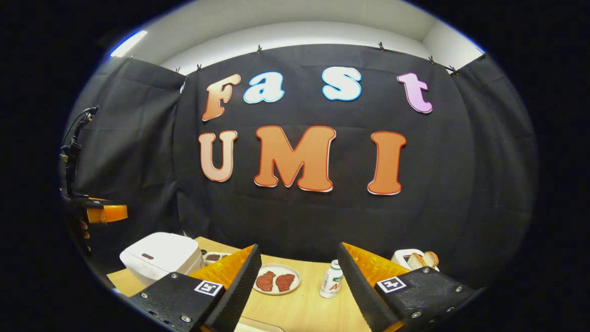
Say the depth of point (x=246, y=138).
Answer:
76.4 centimeters
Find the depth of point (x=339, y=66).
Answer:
65.8 centimeters
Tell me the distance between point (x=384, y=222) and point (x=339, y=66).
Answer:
88.9 centimeters
